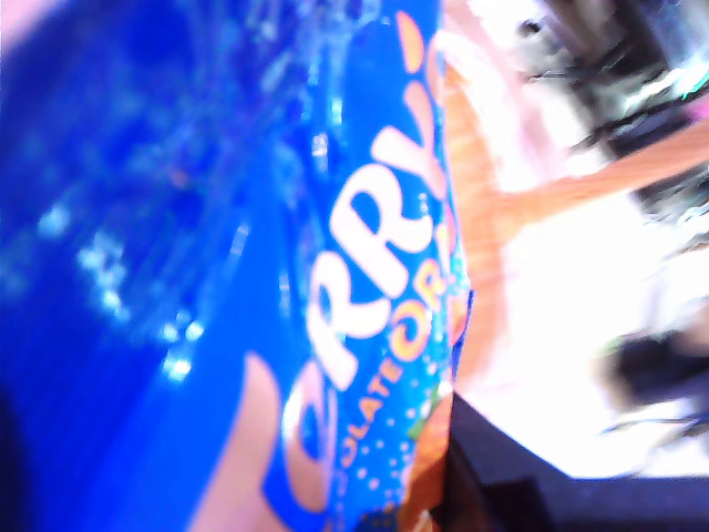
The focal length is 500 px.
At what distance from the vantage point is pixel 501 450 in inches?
3.40

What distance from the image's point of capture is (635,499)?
5.4cm

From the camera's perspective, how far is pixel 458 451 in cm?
8.9

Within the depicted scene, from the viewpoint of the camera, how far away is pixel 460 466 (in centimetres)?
8.7
